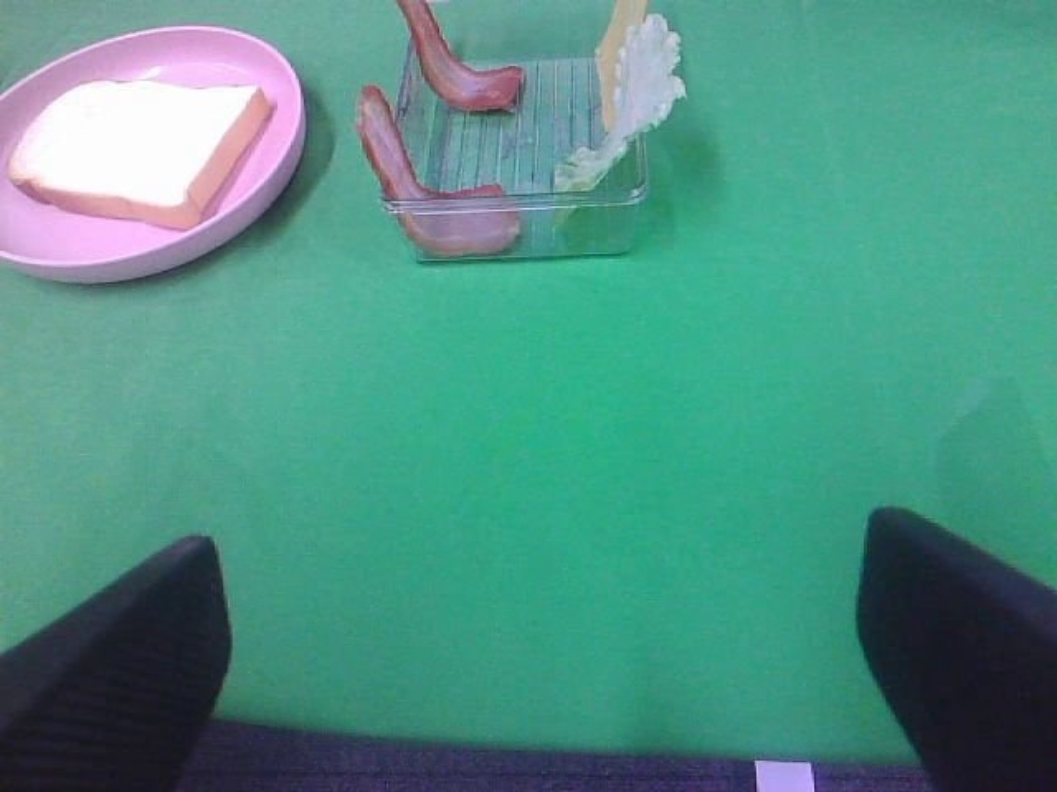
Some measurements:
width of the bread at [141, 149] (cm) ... 13.1
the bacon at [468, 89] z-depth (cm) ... 50.9
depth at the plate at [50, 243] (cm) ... 46.5
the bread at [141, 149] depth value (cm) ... 47.6
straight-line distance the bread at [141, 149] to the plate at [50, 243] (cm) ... 7.3
